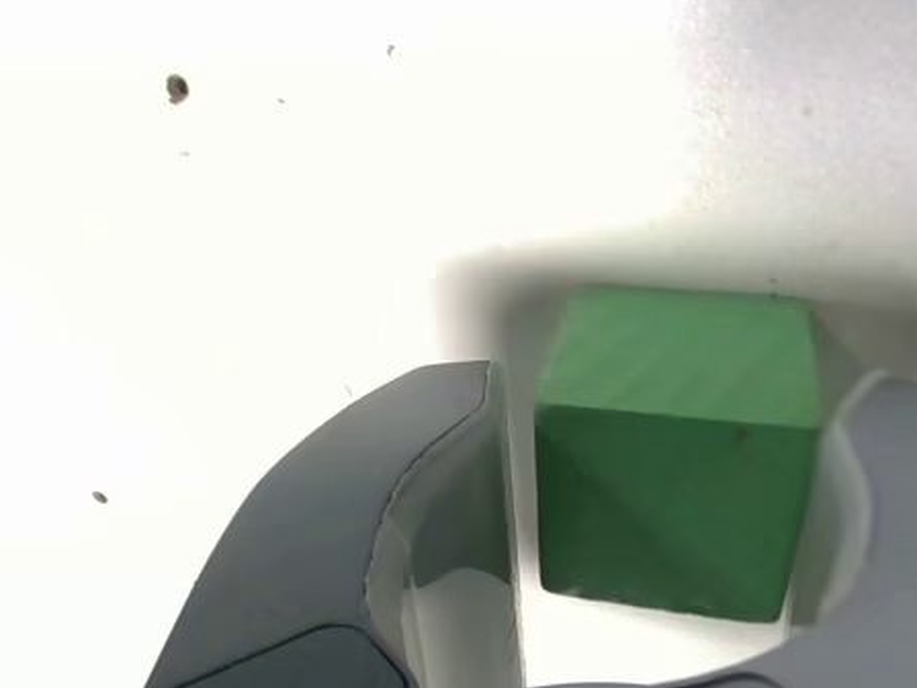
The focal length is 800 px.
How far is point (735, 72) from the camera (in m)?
0.119
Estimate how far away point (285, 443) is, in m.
0.189
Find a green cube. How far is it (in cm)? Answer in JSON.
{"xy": [676, 416], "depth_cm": 10.9}
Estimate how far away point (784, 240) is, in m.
0.132
